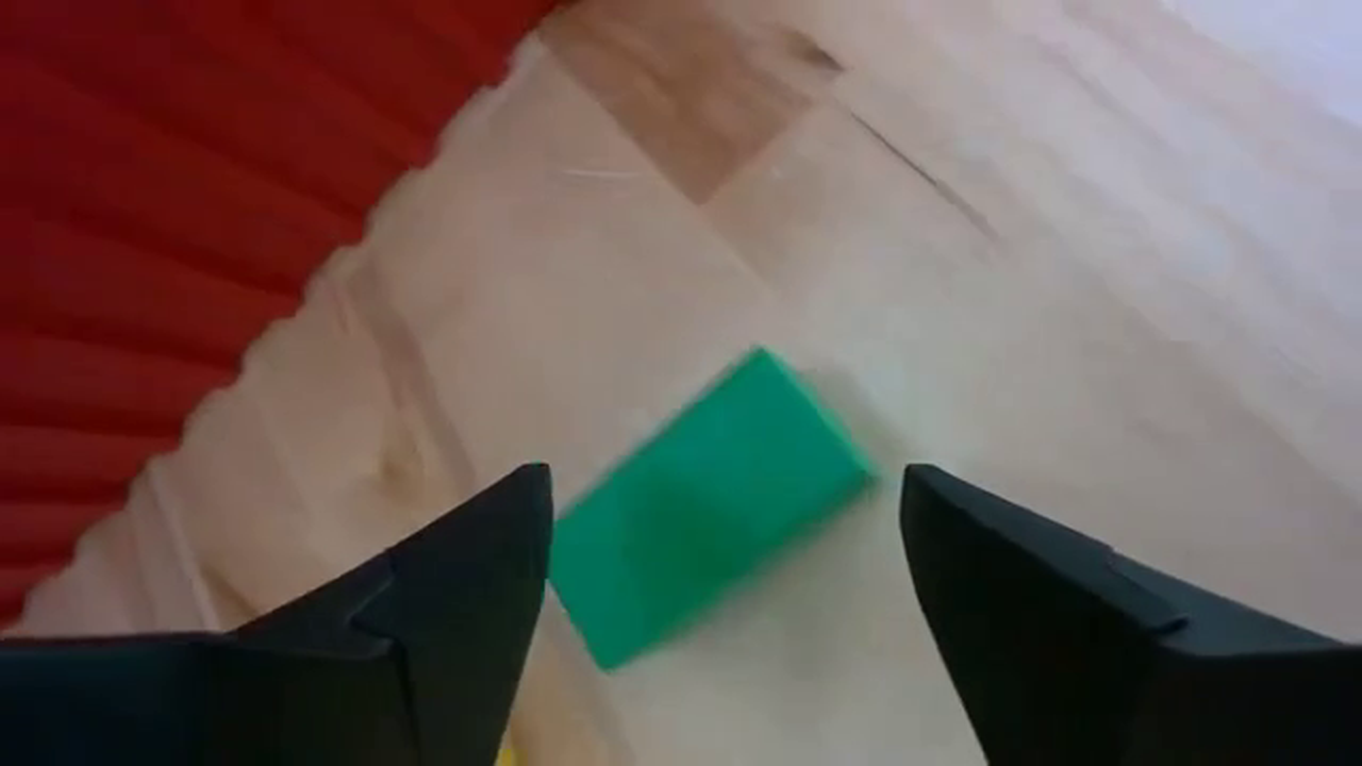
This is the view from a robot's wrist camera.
teleop here, will the small green rectangular block fit between the pads at 1 cm open?
A) Yes
B) No
-> B) No
How far away from the viewer does the small green rectangular block sit?
A) 6.1 cm
B) 53.7 cm
C) 26.0 cm
D) 12.6 cm
-> D) 12.6 cm
how long the small green rectangular block is?
A) 4.4 cm
B) 6.2 cm
C) 3.1 cm
-> B) 6.2 cm
